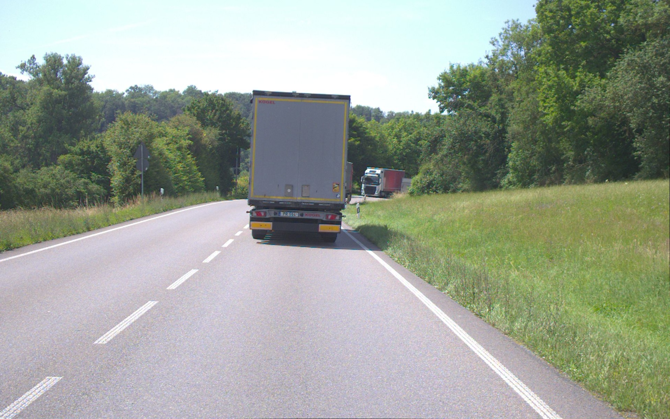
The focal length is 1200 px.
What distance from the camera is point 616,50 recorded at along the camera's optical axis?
76.1m

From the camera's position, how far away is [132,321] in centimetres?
1268

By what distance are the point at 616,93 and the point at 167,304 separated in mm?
57201

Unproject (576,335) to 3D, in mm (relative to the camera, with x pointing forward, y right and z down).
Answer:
(11787, 2403, 1269)

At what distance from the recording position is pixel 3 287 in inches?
640

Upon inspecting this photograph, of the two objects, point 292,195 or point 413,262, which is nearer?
point 413,262

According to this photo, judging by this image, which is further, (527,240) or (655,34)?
(655,34)

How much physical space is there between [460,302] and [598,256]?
24.1 feet

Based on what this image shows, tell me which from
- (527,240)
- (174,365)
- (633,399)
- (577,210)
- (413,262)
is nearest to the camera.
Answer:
(633,399)

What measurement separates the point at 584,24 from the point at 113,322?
6679 centimetres

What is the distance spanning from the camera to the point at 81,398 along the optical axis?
327 inches

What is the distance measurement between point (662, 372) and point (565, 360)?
1.18 m

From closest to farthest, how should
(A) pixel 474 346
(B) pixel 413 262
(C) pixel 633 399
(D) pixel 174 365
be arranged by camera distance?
(C) pixel 633 399 → (D) pixel 174 365 → (A) pixel 474 346 → (B) pixel 413 262

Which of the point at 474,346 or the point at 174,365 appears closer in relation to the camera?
the point at 174,365

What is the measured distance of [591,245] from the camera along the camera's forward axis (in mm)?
25388

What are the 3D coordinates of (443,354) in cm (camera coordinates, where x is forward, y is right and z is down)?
(1077, 99, 134)

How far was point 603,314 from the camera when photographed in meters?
13.7

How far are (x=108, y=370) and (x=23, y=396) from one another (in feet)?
3.89

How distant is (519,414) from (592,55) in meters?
71.7

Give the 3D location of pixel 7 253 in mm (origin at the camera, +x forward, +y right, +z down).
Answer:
(22377, -6081, 900)

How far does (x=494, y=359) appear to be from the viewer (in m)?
10.6

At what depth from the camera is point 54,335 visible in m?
11.4

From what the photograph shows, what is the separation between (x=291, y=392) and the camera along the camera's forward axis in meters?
8.70
